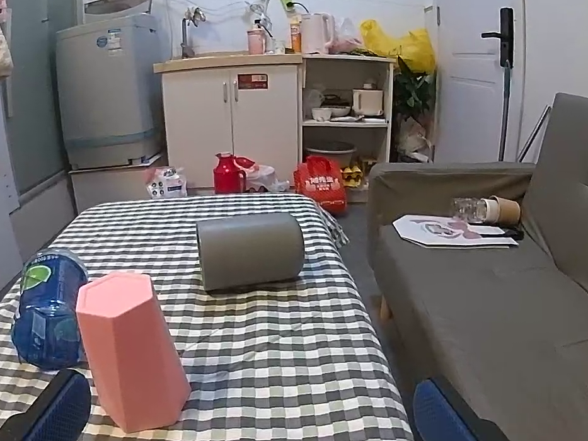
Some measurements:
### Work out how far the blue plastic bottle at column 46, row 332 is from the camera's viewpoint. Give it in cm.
27.2 cm

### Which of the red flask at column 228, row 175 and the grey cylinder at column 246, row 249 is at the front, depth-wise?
the grey cylinder

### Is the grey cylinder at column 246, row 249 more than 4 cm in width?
yes

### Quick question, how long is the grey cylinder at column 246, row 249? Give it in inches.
4.0 in

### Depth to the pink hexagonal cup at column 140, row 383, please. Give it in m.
0.227 m

